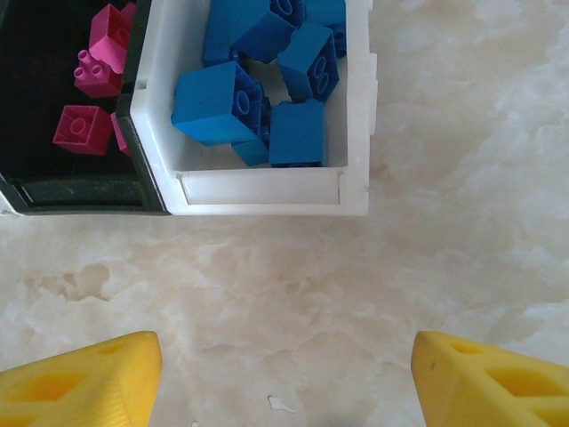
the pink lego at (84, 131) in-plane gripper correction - 15 cm left and 2 cm up
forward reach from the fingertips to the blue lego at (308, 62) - 15 cm
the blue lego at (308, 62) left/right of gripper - right
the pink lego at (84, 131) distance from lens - 26 cm
